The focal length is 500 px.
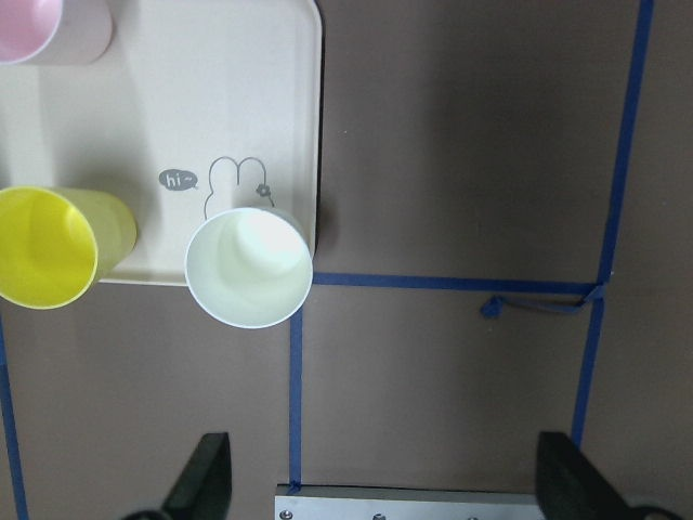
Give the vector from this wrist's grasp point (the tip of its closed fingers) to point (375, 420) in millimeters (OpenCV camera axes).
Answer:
(9, 76, 261)

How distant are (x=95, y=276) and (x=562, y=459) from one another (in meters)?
0.29

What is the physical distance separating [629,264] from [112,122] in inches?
15.88

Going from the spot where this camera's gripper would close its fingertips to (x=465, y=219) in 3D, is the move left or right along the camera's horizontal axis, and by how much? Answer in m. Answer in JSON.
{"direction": "right", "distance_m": 0.075}

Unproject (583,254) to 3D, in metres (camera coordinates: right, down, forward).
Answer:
(0.181, -0.006, 0.388)

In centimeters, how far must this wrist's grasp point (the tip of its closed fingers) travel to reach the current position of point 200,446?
5.9

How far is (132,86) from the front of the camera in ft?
1.17

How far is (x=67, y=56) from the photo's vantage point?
1.026 feet

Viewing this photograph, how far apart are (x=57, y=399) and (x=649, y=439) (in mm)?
498

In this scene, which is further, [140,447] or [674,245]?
[140,447]

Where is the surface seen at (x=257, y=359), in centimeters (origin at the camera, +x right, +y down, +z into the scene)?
(-7.5, 7.9, 40.7)

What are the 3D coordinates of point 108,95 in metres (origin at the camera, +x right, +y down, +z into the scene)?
(-0.171, -0.118, 0.357)

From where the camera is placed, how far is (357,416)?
420 mm

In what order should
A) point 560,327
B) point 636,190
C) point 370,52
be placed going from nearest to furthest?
1. point 370,52
2. point 636,190
3. point 560,327

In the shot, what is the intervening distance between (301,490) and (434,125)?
0.32m

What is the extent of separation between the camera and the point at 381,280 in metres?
0.39

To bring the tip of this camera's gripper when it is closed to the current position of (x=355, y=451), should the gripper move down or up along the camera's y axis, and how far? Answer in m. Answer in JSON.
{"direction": "down", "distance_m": 0.104}

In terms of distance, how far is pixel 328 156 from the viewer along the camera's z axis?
1.212 feet

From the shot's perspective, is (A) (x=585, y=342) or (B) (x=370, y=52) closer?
(B) (x=370, y=52)

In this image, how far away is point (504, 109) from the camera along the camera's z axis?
1.186ft

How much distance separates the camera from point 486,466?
43.2cm

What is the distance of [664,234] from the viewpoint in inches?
15.14

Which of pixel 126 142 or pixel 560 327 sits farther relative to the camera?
pixel 560 327

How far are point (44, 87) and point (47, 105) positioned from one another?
0.49 inches

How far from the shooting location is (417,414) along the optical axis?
0.42 metres

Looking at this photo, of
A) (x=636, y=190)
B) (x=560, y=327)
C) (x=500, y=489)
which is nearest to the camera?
(x=636, y=190)

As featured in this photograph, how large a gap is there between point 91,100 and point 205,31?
0.10m
